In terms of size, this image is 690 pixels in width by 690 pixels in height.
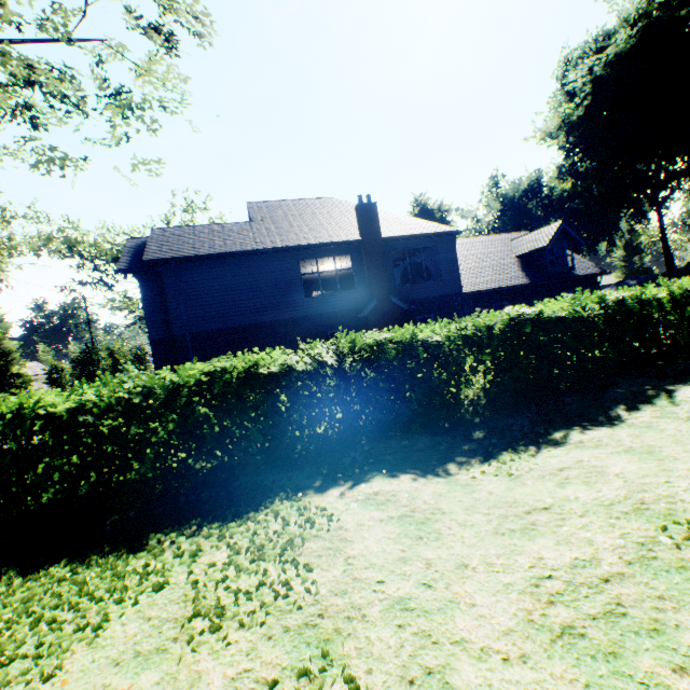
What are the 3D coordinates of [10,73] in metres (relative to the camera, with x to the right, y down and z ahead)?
(-5.87, -4.75, 6.05)

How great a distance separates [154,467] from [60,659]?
11.6 feet

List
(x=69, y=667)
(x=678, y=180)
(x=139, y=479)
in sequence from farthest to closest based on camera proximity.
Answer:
(x=678, y=180), (x=139, y=479), (x=69, y=667)

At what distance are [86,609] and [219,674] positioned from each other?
2113 millimetres

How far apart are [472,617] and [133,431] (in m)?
6.24

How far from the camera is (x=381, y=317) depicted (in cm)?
1767

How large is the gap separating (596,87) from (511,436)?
43.3 m

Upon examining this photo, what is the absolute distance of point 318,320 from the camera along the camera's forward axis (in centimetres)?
1742

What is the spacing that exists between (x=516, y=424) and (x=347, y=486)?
178 inches

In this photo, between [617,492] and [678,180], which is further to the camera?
[678,180]

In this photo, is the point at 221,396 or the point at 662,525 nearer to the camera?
the point at 662,525

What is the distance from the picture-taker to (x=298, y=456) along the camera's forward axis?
723 centimetres

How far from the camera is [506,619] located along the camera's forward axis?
2941mm

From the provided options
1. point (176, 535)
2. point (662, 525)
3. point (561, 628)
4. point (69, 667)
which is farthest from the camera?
point (176, 535)

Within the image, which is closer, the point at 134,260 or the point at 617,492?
the point at 617,492

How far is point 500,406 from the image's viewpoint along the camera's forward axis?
877 cm

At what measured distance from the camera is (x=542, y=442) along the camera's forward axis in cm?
668

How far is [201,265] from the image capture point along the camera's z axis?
630 inches

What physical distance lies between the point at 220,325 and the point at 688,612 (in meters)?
16.2

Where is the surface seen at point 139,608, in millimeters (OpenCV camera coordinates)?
(-2171, 2786, 3646)

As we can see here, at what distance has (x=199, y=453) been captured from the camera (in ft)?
22.2

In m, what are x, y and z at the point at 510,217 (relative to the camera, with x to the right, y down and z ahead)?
(30.19, -23.31, 62.94)

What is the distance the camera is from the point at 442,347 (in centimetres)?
812
